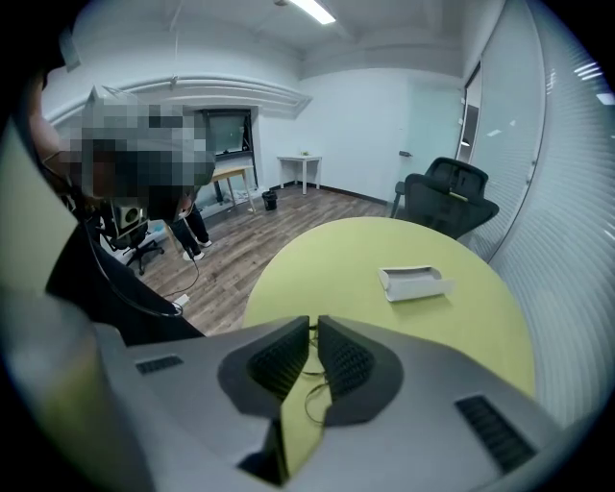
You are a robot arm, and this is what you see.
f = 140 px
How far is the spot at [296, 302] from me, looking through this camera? Around 28 cm.
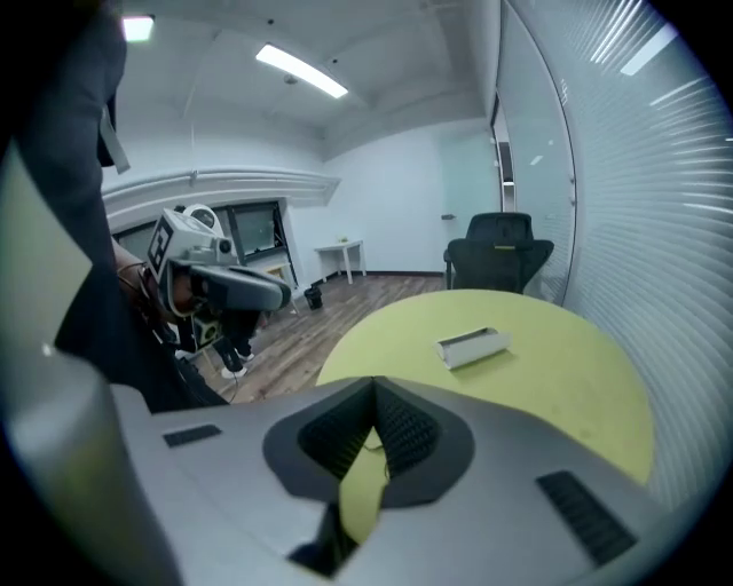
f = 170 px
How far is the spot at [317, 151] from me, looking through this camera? Around 293 cm.
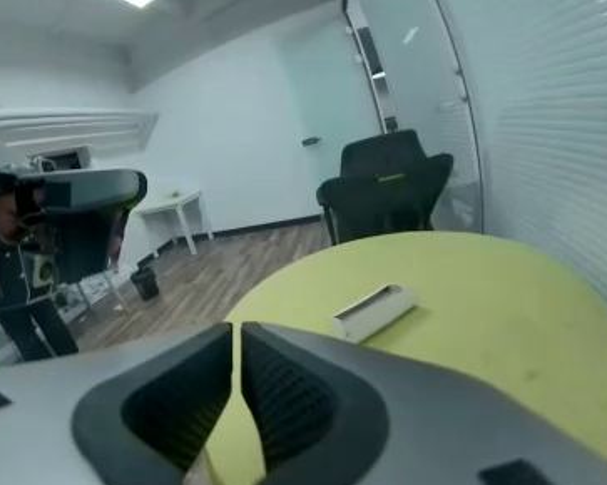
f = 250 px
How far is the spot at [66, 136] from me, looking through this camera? Around 182 cm.
